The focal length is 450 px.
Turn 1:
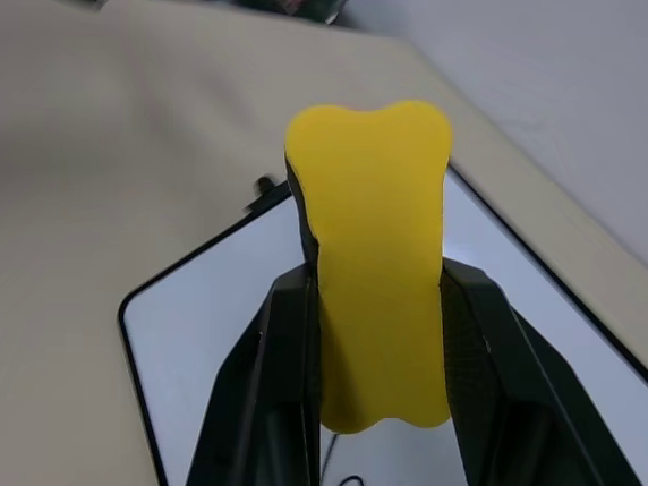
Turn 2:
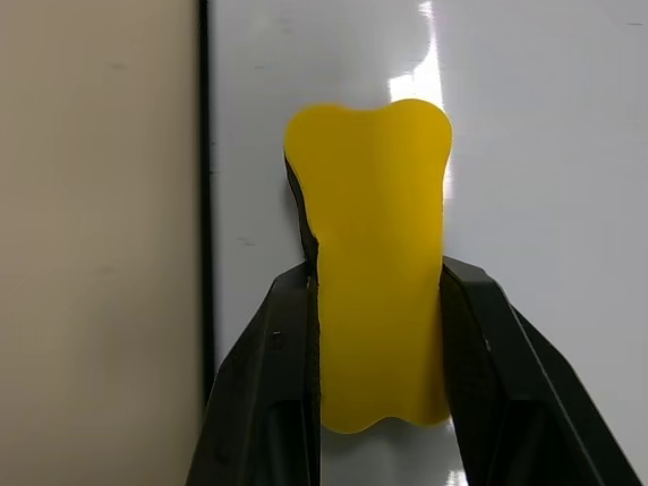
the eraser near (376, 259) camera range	3.5 in.
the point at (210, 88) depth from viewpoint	4.3 in.
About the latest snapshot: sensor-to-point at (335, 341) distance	3.4 in.
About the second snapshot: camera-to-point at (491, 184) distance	4.1 in.
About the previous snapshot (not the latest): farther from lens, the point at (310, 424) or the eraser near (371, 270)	The eraser near (371, 270).
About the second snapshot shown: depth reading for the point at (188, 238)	4.1 in.
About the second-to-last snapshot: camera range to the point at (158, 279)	9.5 in.
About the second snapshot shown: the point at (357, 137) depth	3.6 in.
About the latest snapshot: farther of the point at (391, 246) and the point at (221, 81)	The point at (221, 81).
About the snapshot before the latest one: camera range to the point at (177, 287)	9.3 in.
